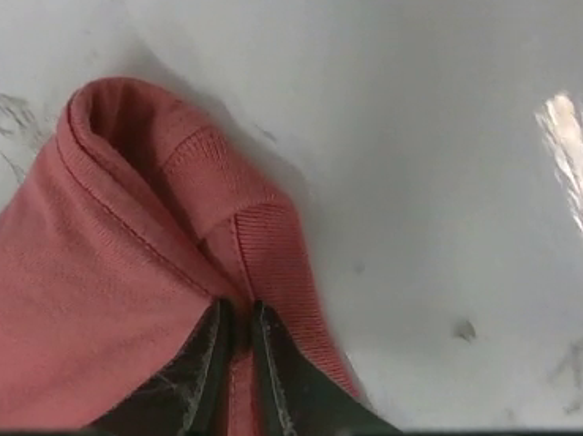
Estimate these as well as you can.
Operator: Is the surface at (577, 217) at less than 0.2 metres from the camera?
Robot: Yes
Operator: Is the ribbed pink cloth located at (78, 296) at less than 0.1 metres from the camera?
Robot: No
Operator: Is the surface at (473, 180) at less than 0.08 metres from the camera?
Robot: No
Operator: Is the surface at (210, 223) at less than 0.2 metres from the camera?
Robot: Yes
